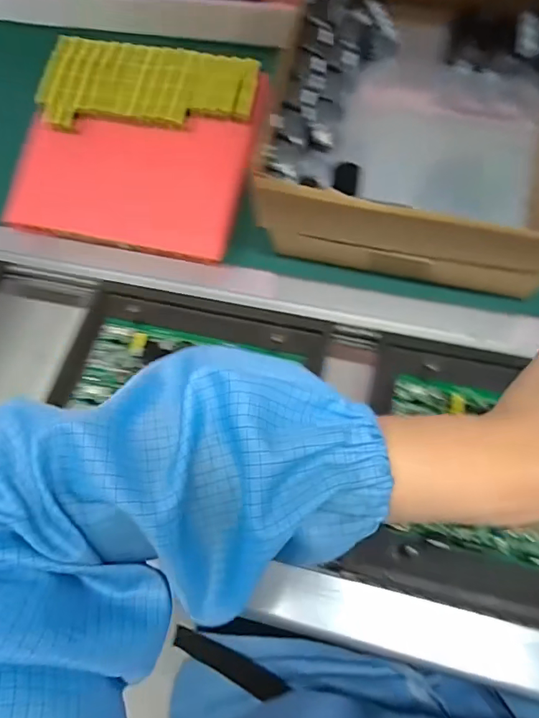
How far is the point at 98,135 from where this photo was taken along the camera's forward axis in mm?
565

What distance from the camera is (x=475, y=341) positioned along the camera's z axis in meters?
0.481

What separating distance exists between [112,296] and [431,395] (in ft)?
1.146

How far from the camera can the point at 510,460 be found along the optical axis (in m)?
0.217

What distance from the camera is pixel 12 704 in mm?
162

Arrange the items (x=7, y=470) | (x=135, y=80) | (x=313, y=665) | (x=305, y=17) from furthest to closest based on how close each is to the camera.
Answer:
(x=135, y=80) → (x=313, y=665) → (x=305, y=17) → (x=7, y=470)

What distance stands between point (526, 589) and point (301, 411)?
0.987 ft

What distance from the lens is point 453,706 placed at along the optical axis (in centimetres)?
44.4

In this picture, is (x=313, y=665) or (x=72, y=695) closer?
(x=72, y=695)

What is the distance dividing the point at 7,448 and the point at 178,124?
0.446m

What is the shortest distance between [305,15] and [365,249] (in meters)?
0.219

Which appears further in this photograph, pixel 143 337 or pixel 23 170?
pixel 23 170

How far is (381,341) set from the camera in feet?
1.629

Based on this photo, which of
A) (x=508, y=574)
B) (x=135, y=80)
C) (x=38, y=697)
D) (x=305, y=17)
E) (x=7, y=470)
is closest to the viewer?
(x=38, y=697)

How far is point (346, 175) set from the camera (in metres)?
0.442

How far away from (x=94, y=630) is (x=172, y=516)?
0.053m

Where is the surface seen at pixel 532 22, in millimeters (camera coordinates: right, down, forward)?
(242, -310, 441)

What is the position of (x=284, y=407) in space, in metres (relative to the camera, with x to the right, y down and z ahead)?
(0.007, 0.023, 0.222)

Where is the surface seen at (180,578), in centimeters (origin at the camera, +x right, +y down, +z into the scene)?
(-4.1, 10.0, 21.7)

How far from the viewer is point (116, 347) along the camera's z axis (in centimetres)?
51.2

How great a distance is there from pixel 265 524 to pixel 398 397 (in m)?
0.300

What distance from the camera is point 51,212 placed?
1.870 feet

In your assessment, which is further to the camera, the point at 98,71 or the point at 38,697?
the point at 98,71
